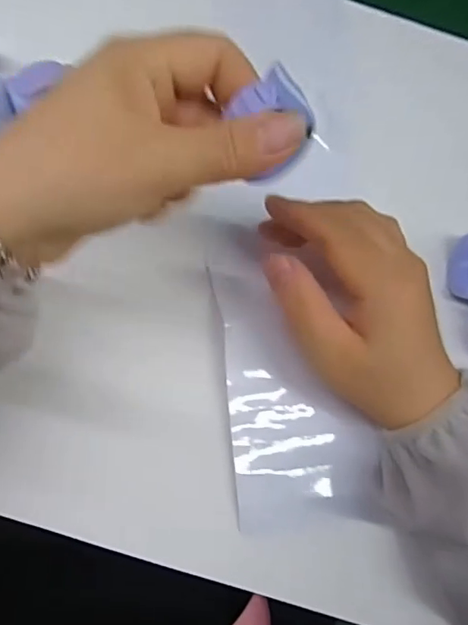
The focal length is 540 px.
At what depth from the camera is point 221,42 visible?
0.211 meters

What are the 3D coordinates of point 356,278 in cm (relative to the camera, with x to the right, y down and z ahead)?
(5.6, -1.5, 26.4)

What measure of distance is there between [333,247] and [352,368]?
0.191 feet

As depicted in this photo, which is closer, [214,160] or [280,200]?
[214,160]

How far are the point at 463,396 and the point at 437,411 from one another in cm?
1.4

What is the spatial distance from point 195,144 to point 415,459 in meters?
0.186

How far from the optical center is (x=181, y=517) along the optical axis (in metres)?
0.292

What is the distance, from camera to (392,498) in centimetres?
27.9

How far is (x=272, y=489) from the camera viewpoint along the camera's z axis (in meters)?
0.304

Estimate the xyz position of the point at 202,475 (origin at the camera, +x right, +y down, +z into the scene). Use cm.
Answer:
(-1.8, 9.3, 29.6)

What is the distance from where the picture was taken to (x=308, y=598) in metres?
0.296

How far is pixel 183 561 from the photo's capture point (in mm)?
285

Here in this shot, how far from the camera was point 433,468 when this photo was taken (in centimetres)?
26.7

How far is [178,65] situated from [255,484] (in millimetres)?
214

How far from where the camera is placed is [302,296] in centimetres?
26.6

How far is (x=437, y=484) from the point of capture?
0.865 feet

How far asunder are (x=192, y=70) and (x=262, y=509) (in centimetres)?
22.4

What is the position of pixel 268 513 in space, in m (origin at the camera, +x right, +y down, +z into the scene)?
(0.019, 0.116, 0.301)

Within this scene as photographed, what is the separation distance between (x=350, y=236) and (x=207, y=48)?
0.359 ft
